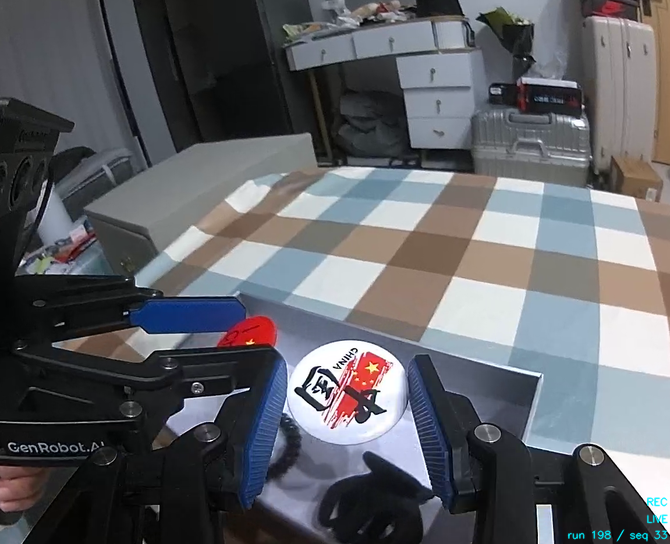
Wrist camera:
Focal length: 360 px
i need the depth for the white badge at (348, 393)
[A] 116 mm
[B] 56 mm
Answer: A
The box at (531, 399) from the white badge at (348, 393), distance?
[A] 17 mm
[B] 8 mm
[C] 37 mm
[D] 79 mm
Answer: D
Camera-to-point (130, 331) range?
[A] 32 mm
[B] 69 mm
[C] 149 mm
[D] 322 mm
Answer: D
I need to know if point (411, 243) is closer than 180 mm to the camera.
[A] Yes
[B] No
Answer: B
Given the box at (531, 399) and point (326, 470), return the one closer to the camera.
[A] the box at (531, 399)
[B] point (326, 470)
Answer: A
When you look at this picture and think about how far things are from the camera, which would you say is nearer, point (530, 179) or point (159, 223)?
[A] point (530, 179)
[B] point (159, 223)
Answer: B
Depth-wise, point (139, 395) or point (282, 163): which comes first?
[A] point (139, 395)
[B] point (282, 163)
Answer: A
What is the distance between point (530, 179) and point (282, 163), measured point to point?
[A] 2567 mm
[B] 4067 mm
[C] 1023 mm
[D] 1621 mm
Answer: C
